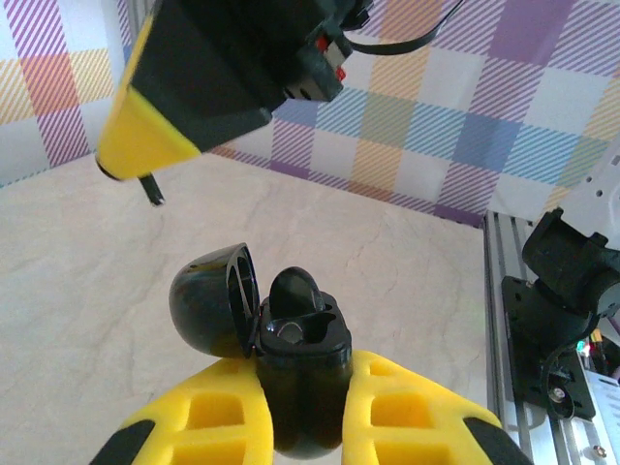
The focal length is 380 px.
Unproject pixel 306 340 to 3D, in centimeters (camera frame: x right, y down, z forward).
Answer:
(0.0, 2.3, 8.2)

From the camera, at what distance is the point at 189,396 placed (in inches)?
2.61

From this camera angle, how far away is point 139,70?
133 mm

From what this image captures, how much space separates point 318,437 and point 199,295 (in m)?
0.036

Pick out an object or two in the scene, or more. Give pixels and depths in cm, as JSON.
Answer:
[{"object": "black charging case", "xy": [302, 358], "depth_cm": 6.9}]

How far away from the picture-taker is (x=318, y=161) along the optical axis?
782 mm

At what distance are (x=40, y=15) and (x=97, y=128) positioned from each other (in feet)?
0.675

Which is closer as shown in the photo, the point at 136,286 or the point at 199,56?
the point at 199,56

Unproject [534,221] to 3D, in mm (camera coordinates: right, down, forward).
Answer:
(418, -23, 687)

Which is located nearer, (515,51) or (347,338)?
(347,338)

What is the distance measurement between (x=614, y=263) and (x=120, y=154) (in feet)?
1.304

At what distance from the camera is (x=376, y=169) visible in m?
0.746

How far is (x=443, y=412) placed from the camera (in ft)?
0.205

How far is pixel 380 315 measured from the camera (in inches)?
17.35

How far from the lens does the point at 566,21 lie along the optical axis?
1.778 feet

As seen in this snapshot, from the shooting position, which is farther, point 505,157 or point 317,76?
point 505,157

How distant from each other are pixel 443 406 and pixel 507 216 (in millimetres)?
724

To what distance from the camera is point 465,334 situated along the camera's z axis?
1.412 feet
